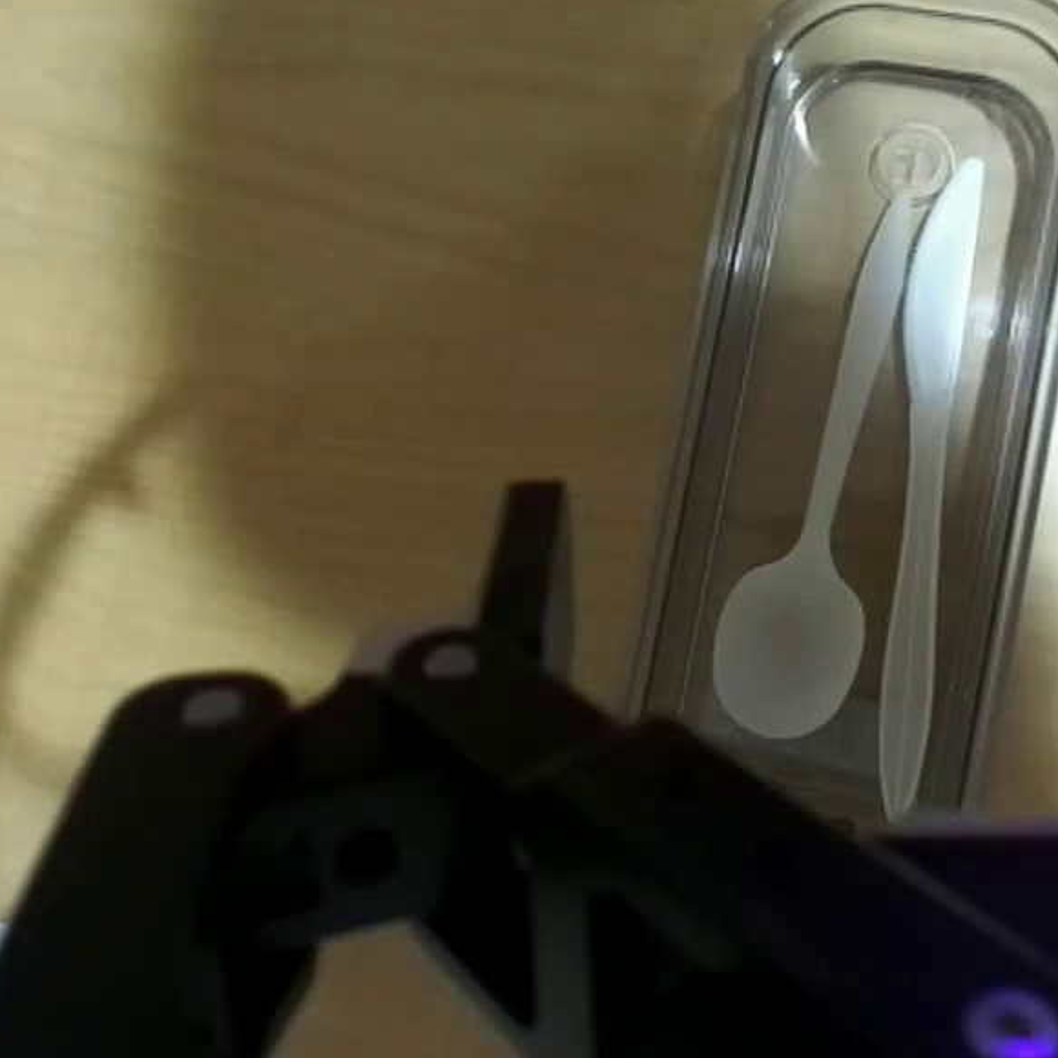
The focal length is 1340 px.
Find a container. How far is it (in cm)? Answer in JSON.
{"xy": [777, 440], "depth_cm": 35.0}
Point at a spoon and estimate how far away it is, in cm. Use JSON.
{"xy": [787, 644], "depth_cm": 33.7}
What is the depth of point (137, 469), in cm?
37.7
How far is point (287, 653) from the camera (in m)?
0.365
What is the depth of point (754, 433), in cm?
35.1
